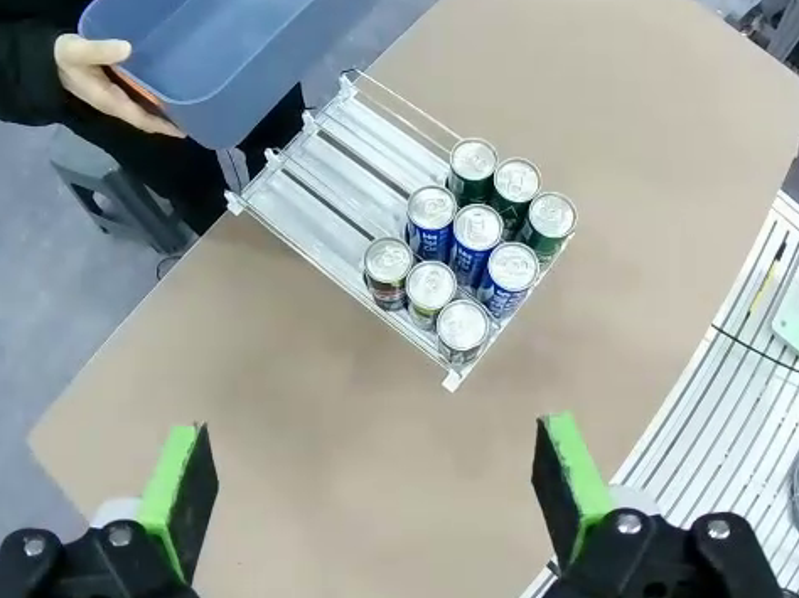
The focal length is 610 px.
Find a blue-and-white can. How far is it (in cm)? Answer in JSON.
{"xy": [513, 266], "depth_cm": 59.7}
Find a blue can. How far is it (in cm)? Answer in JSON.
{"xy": [479, 224], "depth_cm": 61.5}
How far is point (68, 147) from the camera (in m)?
1.410
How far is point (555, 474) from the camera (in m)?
0.122
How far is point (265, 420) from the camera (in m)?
0.698
